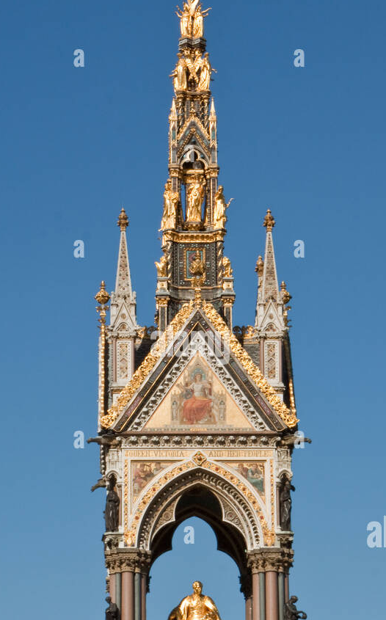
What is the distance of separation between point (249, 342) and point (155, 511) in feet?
16.7

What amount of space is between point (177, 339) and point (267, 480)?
411 centimetres

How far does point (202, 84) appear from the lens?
4711 cm

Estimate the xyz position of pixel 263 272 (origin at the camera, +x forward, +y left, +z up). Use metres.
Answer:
(44.35, -1.75, 0.93)

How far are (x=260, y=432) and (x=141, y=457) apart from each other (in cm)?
287

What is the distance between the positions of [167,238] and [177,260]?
607 mm

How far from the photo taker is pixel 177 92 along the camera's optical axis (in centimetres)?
4688

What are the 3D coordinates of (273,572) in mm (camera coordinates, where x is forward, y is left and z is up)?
(41264, -1878, -6136)

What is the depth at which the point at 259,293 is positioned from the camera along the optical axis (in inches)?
1737

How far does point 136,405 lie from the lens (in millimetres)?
42098

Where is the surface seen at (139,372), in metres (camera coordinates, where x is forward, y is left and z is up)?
(42.50, 1.28, -1.49)

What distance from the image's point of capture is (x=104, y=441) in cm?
4225

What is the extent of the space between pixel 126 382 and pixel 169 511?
131 inches

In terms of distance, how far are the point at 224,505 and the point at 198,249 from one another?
7025 mm

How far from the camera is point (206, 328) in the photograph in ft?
141

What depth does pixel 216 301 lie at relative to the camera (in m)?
44.7

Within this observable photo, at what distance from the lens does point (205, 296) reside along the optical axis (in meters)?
45.0

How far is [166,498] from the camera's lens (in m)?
42.0
